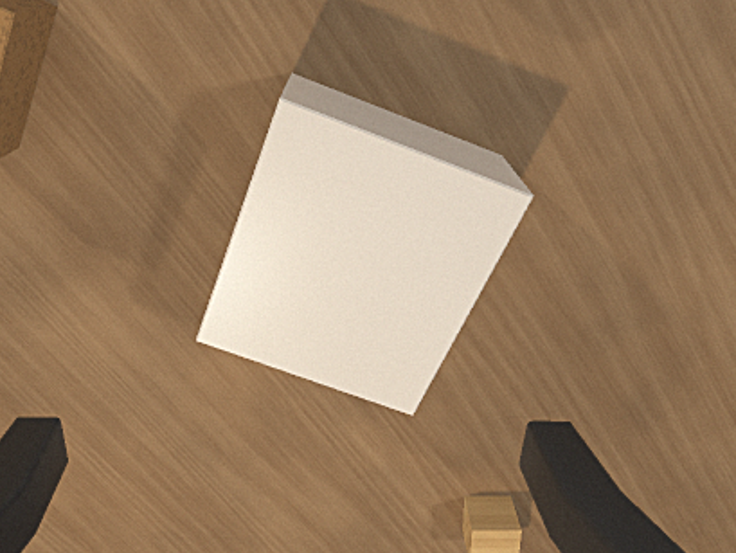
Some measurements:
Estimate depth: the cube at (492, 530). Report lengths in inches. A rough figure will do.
14 in.
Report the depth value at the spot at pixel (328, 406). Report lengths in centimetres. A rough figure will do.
34 cm.
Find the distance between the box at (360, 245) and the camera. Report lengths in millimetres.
245 mm.
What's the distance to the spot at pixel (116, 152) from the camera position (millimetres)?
283 mm.
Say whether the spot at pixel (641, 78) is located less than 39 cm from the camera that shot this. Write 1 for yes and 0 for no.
1
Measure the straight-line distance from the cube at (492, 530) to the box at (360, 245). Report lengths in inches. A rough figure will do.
7 in.
